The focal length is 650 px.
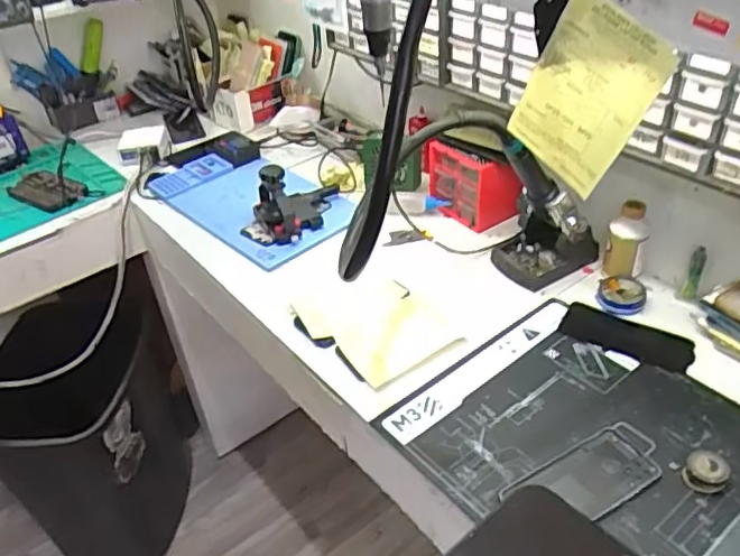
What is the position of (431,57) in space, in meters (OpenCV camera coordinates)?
(0.087, -0.313, 0.926)

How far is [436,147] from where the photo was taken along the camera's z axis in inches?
42.07

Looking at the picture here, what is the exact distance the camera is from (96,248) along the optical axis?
119.5cm

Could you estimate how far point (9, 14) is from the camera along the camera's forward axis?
1.028 m

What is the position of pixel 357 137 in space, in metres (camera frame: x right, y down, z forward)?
(-0.025, -0.268, 1.241)

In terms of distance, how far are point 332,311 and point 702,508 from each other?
0.553 meters

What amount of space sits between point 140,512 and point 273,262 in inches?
24.75

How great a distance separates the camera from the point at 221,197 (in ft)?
3.827

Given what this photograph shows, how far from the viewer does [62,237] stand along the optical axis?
1147 mm

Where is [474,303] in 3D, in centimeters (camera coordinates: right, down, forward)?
(14.9, 3.6, 92.5)

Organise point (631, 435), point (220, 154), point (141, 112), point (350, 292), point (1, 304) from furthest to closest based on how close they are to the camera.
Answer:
point (141, 112)
point (220, 154)
point (1, 304)
point (350, 292)
point (631, 435)

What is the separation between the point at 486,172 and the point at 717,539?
0.567 metres

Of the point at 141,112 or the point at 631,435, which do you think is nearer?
the point at 631,435

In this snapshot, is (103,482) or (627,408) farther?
(103,482)

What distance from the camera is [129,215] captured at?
117.8 centimetres

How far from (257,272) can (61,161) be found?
50.5 cm

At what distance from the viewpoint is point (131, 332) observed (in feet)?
4.321

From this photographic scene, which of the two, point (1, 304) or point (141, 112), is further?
point (141, 112)

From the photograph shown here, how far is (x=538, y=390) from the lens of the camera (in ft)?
2.587

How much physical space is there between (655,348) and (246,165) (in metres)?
0.782

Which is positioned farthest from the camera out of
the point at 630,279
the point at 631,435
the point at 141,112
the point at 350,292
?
the point at 141,112

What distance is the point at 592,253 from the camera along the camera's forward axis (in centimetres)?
93.5

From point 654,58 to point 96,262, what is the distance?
1017mm
